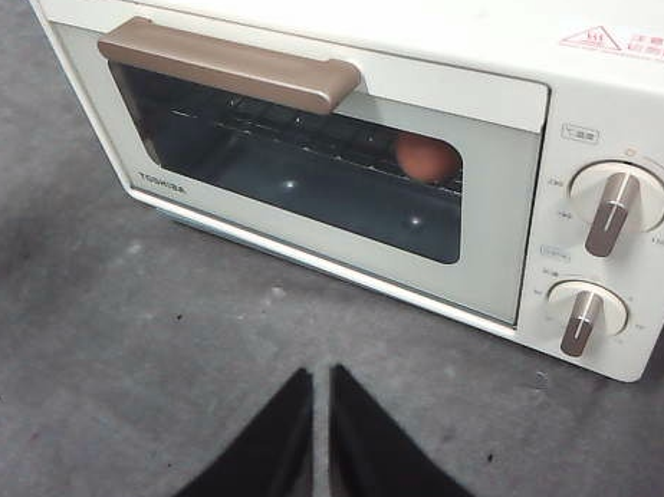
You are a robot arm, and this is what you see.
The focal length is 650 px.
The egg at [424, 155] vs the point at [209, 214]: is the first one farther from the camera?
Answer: no
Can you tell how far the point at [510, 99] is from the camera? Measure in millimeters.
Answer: I'd say 253 millimeters.
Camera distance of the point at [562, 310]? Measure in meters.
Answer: The point at [562, 310] sits about 0.324 meters away.
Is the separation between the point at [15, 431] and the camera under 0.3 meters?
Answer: no
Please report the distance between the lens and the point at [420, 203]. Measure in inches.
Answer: Roughly 17.7 inches from the viewpoint.
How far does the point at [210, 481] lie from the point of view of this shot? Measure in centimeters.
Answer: Estimated at 8.1 centimeters.
